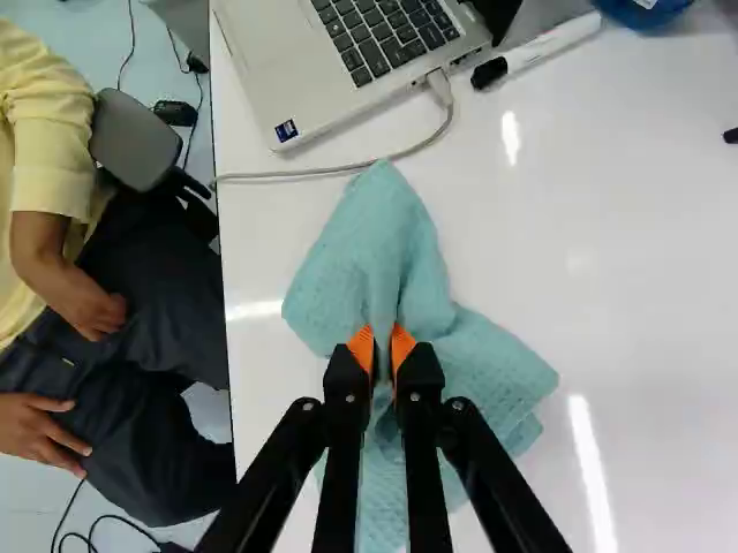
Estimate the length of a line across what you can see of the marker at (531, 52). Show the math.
Real size ≈ 12.2 cm
Opposite edges: (472, 82), (601, 18)
Size in pixels = sqrt((601 - 472)^2 + (82 - 18)^2) = 144 px
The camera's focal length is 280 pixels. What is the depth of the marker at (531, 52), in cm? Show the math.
Depth = focal length * real size / size in pixels = 280 * 12.2 / 144 = 23.7 cm
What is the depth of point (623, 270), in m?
0.203
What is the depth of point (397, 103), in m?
0.245
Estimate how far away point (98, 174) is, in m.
0.438
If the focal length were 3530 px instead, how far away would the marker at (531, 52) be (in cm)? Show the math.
Depth = focal length * real size / size in pixels = 3530 * 12.2 / 144 = 299.1 cm
